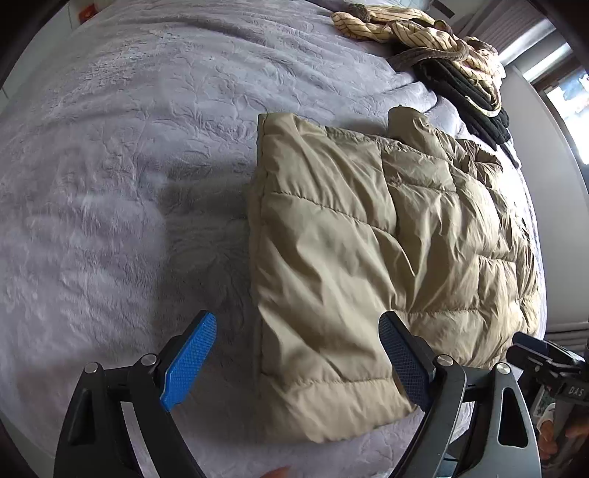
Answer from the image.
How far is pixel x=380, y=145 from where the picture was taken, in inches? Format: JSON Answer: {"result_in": 8.2}
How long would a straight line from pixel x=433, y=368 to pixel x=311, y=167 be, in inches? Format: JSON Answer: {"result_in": 5.7}
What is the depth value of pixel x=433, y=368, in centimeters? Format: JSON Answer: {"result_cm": 6.2}
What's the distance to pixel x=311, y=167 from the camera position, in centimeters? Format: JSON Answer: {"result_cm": 15.8}
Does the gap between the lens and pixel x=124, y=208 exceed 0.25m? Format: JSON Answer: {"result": false}
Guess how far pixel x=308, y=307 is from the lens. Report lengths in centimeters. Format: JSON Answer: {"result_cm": 13.3}
